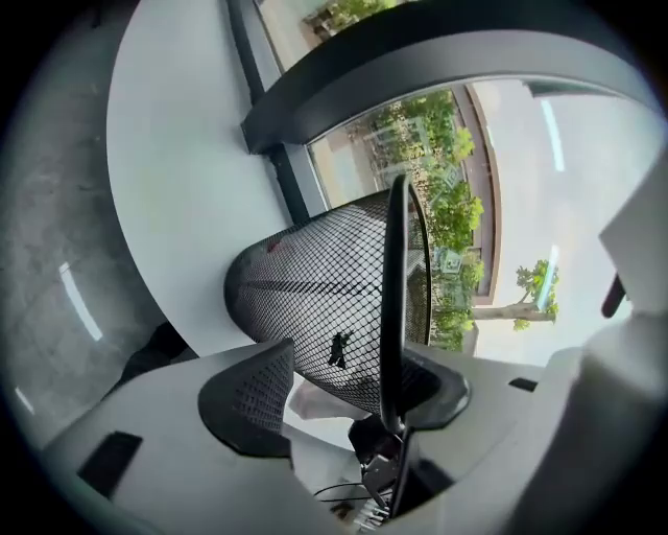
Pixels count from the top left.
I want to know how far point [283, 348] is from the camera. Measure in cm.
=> Approximately 7.6 centimeters.
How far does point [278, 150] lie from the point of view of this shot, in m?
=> Roughly 0.259 meters.
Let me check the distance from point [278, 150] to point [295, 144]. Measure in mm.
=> Straight line: 40 millimeters.
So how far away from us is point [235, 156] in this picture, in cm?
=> It's about 22.4 centimeters away.
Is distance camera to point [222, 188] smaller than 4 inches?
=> no
